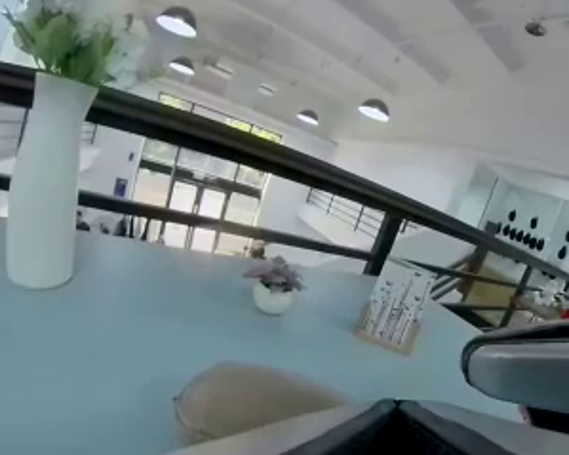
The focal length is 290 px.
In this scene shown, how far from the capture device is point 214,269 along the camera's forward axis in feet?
1.84

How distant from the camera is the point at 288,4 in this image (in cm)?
438.3

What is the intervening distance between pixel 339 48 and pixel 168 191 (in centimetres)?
463.5

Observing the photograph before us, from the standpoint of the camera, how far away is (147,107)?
62.1 cm

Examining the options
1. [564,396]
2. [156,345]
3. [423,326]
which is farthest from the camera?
[423,326]

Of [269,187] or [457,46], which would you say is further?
[269,187]

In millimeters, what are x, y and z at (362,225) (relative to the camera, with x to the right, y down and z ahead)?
(1488, -53, 5482)

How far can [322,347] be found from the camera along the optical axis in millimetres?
384

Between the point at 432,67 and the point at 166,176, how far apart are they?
5.89 metres

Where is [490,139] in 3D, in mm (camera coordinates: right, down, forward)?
(3052, -1491, 3615)

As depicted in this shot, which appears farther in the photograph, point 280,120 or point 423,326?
point 280,120

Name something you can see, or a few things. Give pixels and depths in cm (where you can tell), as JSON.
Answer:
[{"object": "white vase", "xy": [40, 183]}, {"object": "small pot", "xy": [276, 297], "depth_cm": 42.6}]

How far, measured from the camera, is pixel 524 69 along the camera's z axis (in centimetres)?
299.9

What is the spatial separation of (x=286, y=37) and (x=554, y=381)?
6.29m

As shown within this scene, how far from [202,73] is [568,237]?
7.99 m

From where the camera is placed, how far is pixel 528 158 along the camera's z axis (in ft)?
9.98

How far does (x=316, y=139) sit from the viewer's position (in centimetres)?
688.2

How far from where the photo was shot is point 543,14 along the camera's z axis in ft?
6.36
